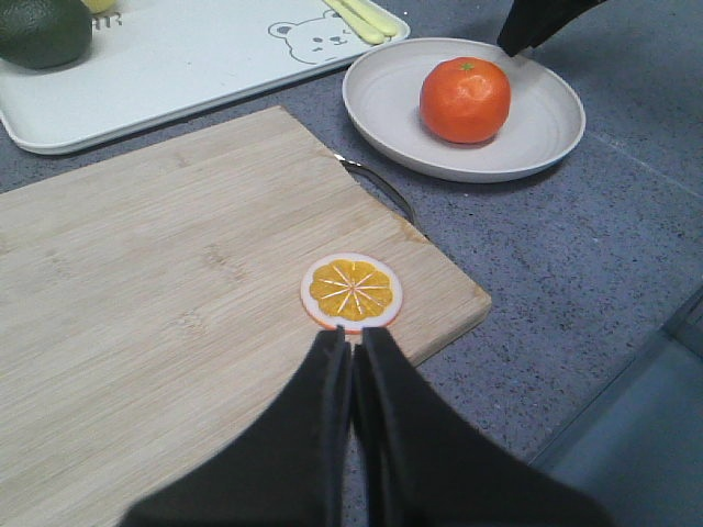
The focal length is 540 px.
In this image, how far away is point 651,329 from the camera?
0.320 meters

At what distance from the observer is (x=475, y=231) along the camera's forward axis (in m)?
0.371

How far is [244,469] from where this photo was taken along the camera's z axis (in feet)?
0.221

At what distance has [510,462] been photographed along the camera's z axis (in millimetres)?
69

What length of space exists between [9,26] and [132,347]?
31.3 cm

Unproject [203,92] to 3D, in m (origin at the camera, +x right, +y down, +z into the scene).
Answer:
(-0.128, -0.126, 0.464)

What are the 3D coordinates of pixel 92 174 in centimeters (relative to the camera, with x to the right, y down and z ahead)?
(-17.6, -4.4, 36.7)

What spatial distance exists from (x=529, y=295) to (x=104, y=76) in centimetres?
39.6

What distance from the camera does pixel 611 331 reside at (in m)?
0.319

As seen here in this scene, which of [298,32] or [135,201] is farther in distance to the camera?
[298,32]

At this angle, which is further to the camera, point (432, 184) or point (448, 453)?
point (432, 184)

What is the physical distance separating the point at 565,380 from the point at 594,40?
0.430 meters

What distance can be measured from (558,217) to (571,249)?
31 millimetres

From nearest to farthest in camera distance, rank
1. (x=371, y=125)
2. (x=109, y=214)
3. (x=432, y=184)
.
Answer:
(x=109, y=214) → (x=432, y=184) → (x=371, y=125)

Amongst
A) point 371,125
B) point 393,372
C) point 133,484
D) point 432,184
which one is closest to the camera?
point 393,372

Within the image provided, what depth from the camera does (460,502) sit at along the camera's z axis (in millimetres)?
60

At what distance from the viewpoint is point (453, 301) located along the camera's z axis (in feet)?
1.014

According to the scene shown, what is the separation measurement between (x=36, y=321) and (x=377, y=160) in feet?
0.830

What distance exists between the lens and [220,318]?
0.965 ft

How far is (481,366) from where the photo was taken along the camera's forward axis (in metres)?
0.298

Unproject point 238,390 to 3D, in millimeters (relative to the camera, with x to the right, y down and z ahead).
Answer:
(-56, 75, 266)

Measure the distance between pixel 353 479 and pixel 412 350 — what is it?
0.285ft

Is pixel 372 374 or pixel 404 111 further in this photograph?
pixel 404 111
